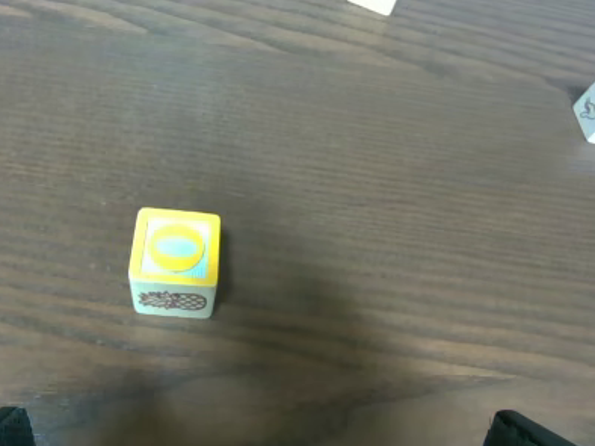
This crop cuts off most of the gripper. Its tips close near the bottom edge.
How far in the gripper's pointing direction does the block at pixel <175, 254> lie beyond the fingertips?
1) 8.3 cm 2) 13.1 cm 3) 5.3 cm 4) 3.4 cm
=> 1
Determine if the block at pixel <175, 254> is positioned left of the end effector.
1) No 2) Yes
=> 2
